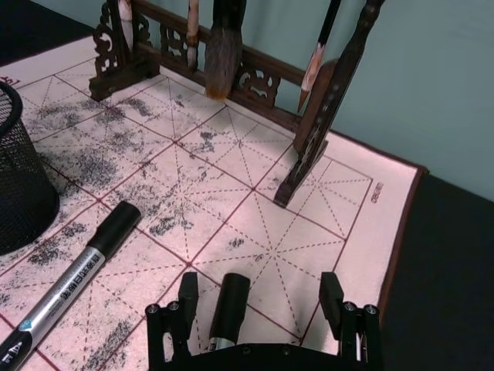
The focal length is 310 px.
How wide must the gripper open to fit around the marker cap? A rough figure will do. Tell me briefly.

Close to 19 mm.

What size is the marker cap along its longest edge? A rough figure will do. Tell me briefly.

I'd put the marker cap at 43 mm.

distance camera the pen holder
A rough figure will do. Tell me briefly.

Depth: 203 mm.

